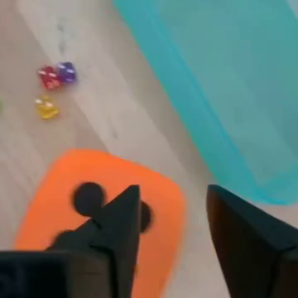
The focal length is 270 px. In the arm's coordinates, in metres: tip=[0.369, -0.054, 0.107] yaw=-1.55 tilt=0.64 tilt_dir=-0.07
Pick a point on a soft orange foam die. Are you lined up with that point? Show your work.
Soft orange foam die: pixel (116, 176)
Where the gripper would land if lowered vertically: (162, 203)
Error right in the image ≈ -0.025 m
Error up in the image ≈ 0.014 m
Image right, in the arm's axes = (cos(yaw), sin(yaw)) = (cos(-1.55), sin(-1.55)) = (0.021, -1.000)
Image up, in the arm's axes = (-sin(yaw), cos(yaw)) = (1.000, 0.021)
Move = error right × image right + error up × image up = -0.025 × (0.021, -1.000) + 0.014 × (1.000, 0.021) = (0.013, 0.025) m
New position = tip + move = (0.369, -0.054) + (0.013, 0.025) = (0.382, -0.029) m
Length of the move = √(0.013² + 0.025²) = 0.028 m
Lined up (within 0.02 m)? 0.028 ≥ 0.02, so no
